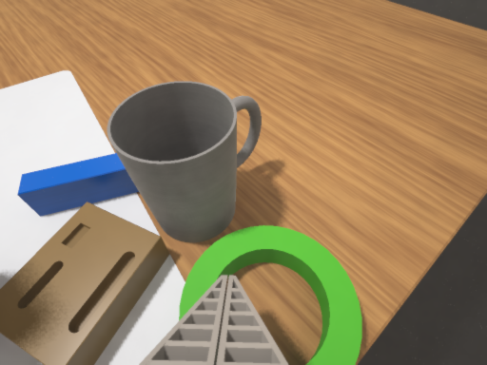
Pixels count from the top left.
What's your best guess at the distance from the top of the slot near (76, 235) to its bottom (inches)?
0.2

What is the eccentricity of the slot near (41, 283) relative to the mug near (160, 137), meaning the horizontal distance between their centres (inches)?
4.7

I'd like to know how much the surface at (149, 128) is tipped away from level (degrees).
87

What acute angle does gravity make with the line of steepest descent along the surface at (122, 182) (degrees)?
0

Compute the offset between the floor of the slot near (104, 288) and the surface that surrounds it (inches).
0.3

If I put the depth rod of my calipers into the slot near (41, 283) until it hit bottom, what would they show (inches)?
0.3

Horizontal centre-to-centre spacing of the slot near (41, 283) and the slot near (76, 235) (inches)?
1.4

